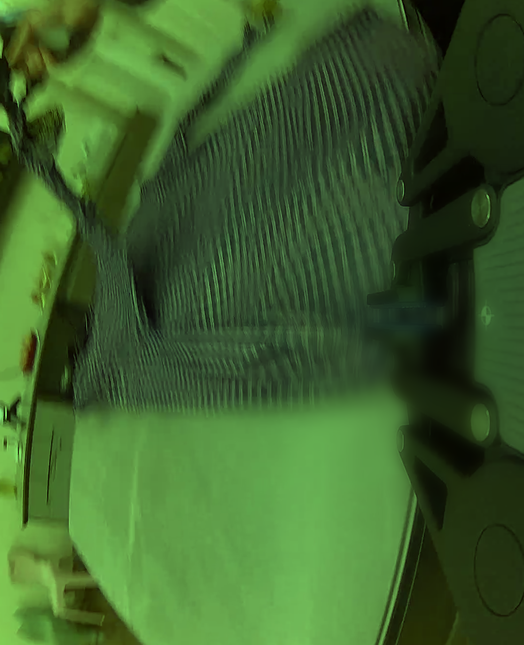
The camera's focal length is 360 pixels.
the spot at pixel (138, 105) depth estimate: 181 cm
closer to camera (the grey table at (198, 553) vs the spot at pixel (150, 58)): the grey table at (198, 553)
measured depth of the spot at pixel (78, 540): 56 cm
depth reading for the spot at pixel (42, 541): 154 cm
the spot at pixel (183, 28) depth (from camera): 162 cm
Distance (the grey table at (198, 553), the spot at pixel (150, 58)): 239 cm
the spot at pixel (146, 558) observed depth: 36 cm
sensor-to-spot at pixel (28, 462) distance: 132 cm
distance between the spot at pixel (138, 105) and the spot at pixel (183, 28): 57 cm
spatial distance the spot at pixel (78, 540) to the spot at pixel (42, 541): 159 cm
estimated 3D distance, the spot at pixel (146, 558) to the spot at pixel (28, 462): 138 cm
